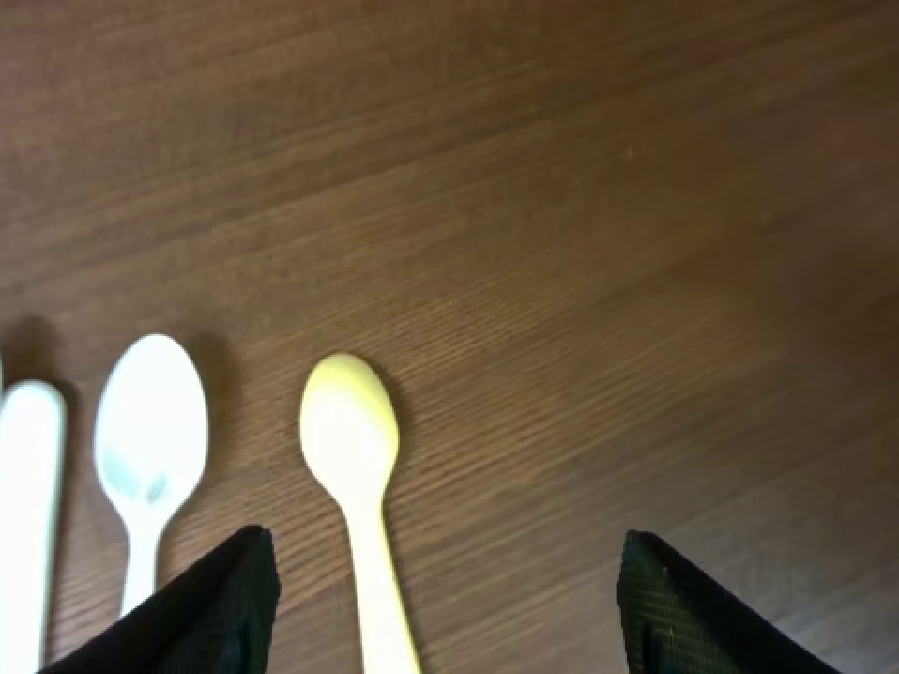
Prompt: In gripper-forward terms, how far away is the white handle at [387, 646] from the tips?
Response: approximately 6.9 centimeters

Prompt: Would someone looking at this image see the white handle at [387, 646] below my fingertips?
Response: yes

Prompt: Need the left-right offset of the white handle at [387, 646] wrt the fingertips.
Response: 2.0 centimeters to the left

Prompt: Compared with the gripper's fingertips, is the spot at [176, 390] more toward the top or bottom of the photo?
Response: top

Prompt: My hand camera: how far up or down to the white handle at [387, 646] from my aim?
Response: 10.7 centimeters down

